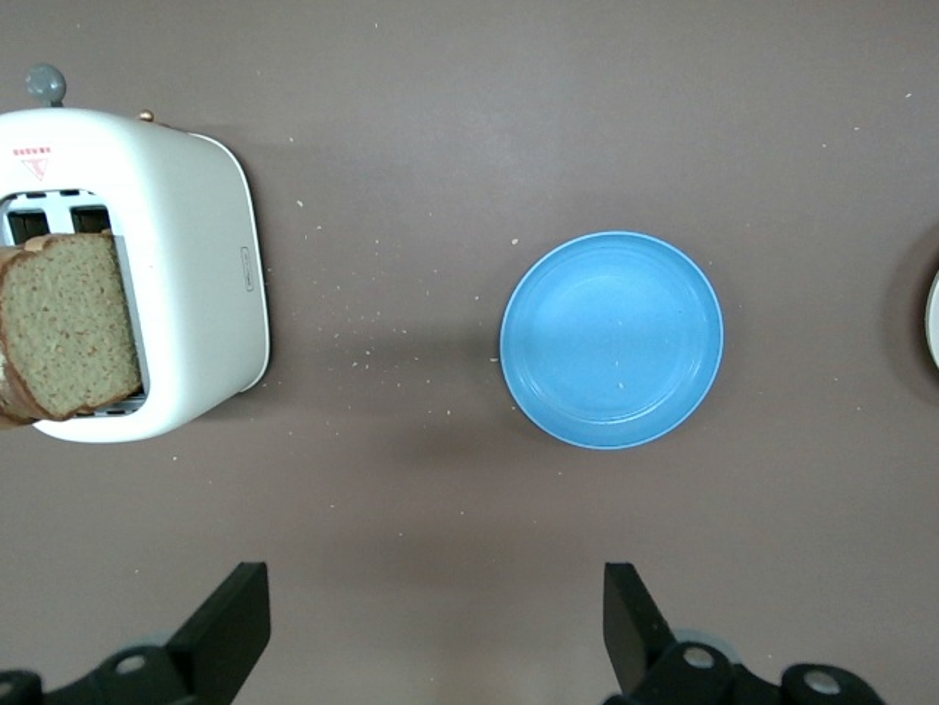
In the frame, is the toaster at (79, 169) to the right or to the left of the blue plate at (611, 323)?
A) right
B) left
B) left
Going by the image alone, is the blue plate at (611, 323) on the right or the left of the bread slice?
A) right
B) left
A) right
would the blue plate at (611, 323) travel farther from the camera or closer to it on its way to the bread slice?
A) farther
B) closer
B) closer
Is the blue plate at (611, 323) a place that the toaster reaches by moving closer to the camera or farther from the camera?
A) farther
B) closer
A) farther
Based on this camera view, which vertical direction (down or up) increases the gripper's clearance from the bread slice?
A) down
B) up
A) down
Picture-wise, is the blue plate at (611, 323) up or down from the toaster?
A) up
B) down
B) down
